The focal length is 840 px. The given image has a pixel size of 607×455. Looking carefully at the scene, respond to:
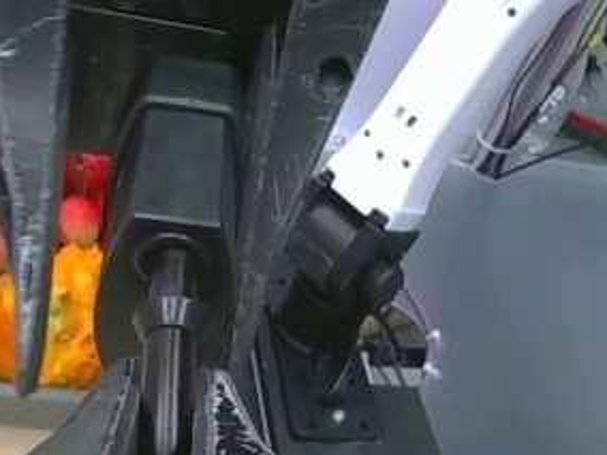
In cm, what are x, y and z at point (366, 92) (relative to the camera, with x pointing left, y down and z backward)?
(-6.3, -13.9, -88.0)

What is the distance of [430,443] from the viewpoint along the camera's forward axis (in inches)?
24.56

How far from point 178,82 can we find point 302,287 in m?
0.448

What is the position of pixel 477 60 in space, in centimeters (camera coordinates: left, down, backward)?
(-10.3, -10.0, -51.6)

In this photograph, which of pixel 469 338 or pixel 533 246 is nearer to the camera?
pixel 469 338

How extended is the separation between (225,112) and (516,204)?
770 mm

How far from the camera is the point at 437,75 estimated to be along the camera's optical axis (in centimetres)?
52.8

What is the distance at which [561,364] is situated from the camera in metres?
0.731

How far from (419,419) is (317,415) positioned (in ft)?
0.277

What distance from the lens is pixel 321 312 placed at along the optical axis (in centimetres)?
61.3

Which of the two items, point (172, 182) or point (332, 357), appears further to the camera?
point (332, 357)

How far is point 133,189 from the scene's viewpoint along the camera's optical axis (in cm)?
14.2

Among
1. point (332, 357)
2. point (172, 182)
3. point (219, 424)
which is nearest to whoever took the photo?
point (219, 424)

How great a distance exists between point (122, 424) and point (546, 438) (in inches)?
23.94

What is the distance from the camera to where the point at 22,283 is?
0.566ft

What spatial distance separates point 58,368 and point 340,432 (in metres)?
0.216

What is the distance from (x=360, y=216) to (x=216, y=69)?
38.3 cm

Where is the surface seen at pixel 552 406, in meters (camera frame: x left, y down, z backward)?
(-0.198, 0.145, -0.689)

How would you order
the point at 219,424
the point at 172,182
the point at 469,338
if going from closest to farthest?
the point at 219,424 < the point at 172,182 < the point at 469,338

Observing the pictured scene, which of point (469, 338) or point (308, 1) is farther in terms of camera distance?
point (469, 338)

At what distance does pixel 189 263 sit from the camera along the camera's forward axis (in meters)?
0.142

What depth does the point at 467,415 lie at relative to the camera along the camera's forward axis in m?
0.655

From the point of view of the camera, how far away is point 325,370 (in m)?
0.631
